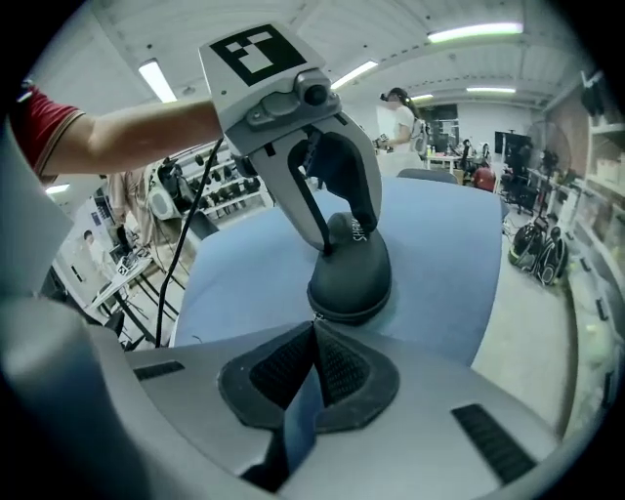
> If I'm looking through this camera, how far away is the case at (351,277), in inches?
4.2
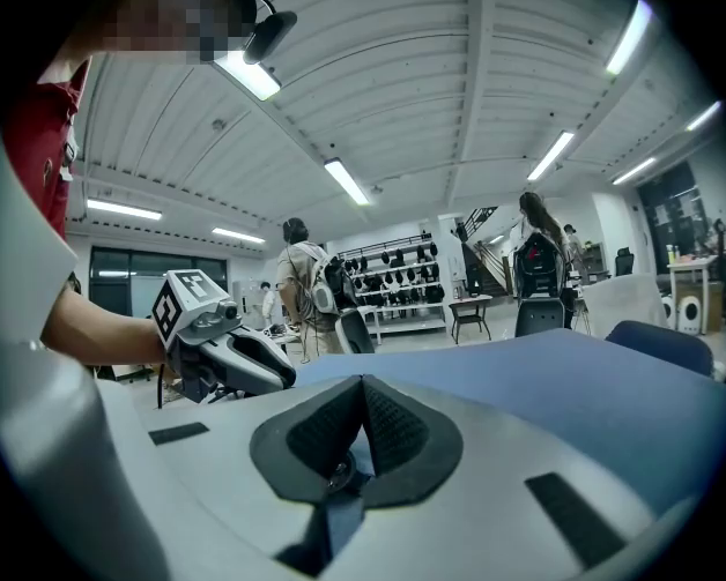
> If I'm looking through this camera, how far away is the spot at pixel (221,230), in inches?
106.1
